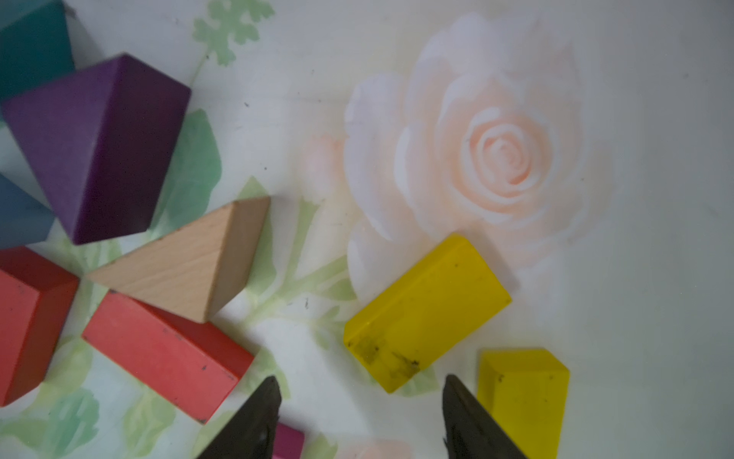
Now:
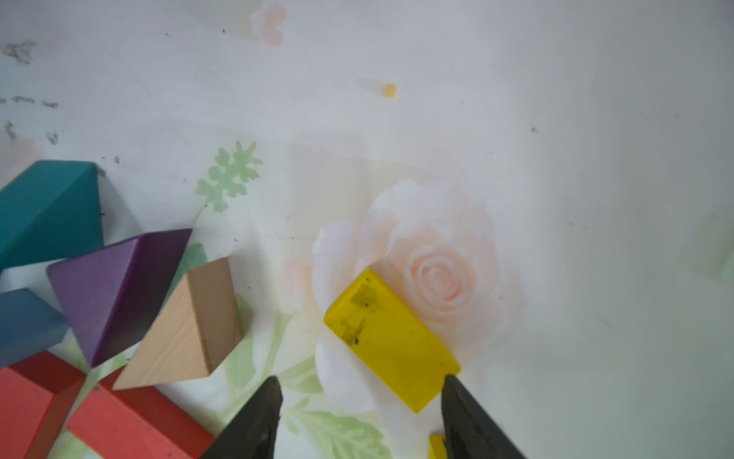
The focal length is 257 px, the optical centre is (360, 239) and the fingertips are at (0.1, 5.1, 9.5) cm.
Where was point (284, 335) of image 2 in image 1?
[310, 230]
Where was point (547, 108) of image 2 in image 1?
out of view
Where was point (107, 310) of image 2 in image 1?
[86, 162]
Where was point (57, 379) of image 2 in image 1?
[43, 278]
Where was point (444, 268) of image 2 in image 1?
[513, 140]
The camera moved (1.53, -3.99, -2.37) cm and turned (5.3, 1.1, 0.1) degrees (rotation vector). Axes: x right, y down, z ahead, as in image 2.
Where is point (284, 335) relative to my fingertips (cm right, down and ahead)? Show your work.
Match in image 1: (310, 230)
Lens distortion: small
Corrected for the turn = (310, 230) rotated by (-5.3, -1.1, -0.1) degrees = (305, 254)
Parallax in y = 254 − 335 = -81 px
Pixels from centre = 254 − 239 = 15 px
Depth = (focal length × move down − pixels from centre × move ahead) / parallax = (257 × (-3.99) − 15 × (-2.37)) / (-81) = (-1025.43 − (-35.55)) / (-81) = -989.88 / (-81) = 12.2 cm
Right of the camera ≈ -3.6 cm
Down from the camera ≈ 4.3 cm
From the fingertips = (right, down, depth) − fingertips = (-3.6, 4.3, 12.2) − (0.1, 5.1, 9.5) = (-3.7, -0.8, 2.7) cm
Is that point where the fingertips would close? no
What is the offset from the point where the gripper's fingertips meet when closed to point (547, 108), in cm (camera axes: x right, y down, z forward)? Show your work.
Match in image 1: out of view, so can't triangulate
Estimated depth ≈ 11.9 cm
Right of the camera ≈ 8.7 cm
Down from the camera ≈ -5.7 cm
From the fingertips = (right, down, depth) − fingertips = (8.7, -5.7, 11.9) − (0.1, 5.1, 9.5) = (8.6, -10.8, 2.4) cm
Is that point where the fingertips would close? no
